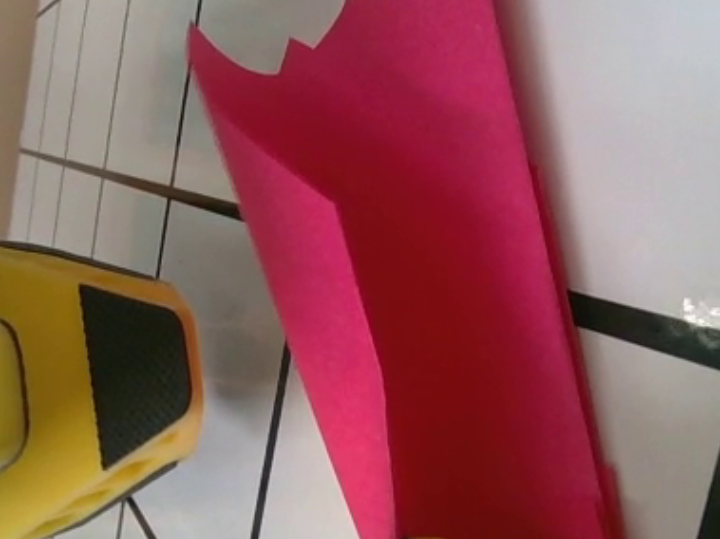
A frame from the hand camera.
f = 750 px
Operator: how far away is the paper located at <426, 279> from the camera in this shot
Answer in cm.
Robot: 10.8
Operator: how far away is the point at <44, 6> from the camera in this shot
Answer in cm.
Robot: 55.2
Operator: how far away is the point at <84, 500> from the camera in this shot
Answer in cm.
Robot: 13.3
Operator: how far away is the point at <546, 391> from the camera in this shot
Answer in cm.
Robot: 9.0
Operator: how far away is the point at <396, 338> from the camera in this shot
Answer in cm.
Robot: 10.9
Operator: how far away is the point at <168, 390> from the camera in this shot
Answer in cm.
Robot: 11.2
